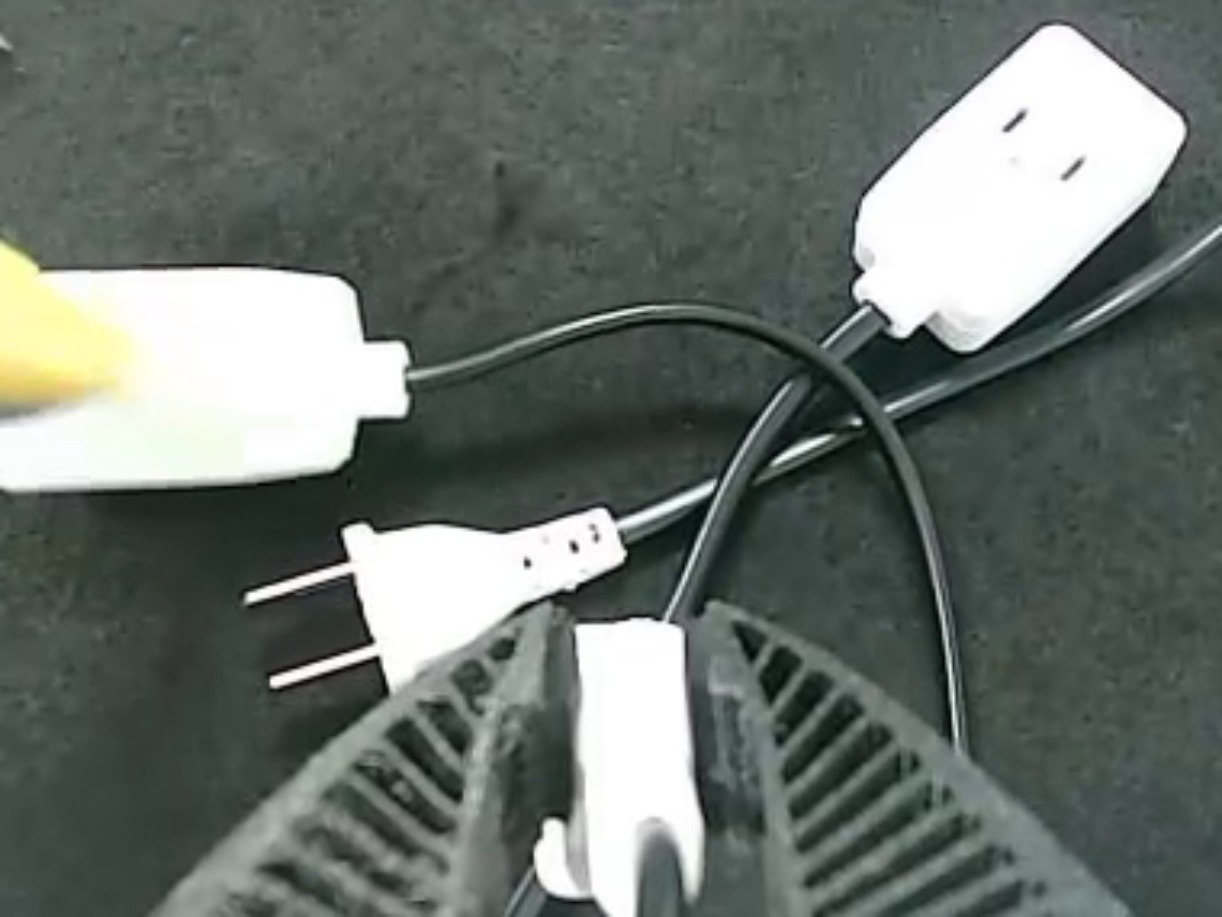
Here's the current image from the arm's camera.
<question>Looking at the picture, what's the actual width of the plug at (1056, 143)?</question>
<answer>around 0.032m</answer>
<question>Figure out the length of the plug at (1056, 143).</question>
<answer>around 0.054m</answer>
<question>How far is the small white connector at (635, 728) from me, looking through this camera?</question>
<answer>around 0.129m</answer>
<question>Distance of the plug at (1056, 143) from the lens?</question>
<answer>around 0.227m</answer>
